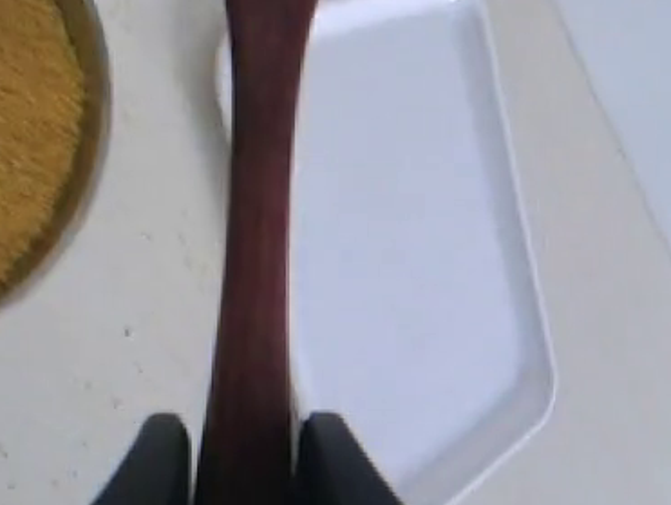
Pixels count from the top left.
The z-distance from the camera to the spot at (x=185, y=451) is 102 millimeters.
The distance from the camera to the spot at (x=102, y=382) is 319 millimeters.
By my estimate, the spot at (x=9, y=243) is 237 millimeters from the camera.
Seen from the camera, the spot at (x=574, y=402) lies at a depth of 566 millimeters.
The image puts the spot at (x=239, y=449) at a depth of 99 millimeters.
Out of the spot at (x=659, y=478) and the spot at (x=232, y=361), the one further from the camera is the spot at (x=659, y=478).
